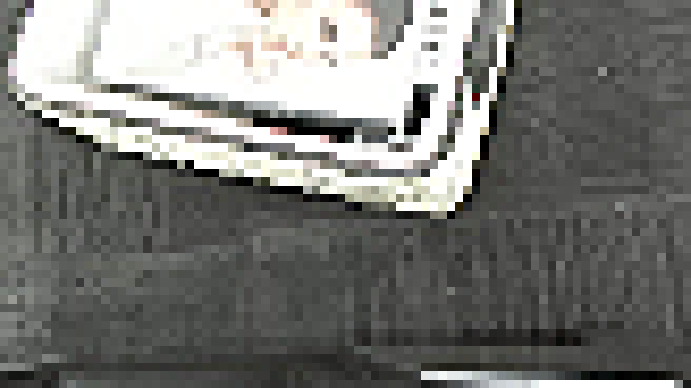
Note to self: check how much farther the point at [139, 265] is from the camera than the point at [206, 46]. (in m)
0.128 m.
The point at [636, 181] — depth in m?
0.654 m.
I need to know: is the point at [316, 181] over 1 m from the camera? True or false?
False.
